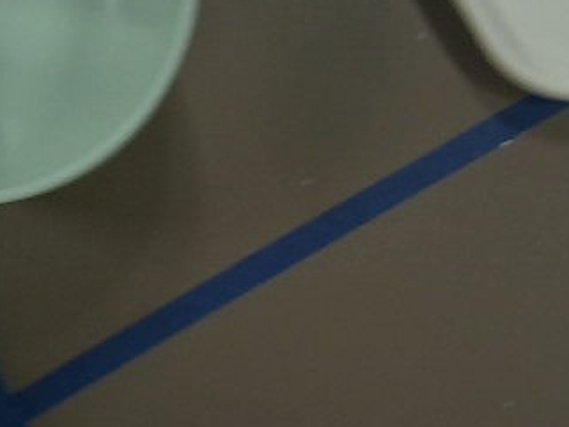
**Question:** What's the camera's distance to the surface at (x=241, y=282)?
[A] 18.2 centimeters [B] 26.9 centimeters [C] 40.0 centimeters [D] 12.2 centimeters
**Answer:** B

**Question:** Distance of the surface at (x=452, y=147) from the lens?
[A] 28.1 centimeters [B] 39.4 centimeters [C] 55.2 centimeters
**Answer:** A

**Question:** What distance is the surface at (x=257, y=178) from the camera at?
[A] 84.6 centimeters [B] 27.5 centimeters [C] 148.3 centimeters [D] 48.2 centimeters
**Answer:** B

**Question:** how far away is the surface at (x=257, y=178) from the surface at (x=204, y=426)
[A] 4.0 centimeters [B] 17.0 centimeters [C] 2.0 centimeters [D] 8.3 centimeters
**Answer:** D

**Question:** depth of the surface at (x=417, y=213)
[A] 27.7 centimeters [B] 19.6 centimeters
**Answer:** A

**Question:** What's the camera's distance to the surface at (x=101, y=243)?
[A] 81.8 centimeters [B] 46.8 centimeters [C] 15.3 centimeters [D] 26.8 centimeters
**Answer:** D

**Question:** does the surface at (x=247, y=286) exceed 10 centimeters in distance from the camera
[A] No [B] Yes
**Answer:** B

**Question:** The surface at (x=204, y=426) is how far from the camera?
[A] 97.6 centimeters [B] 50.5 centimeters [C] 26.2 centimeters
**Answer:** C

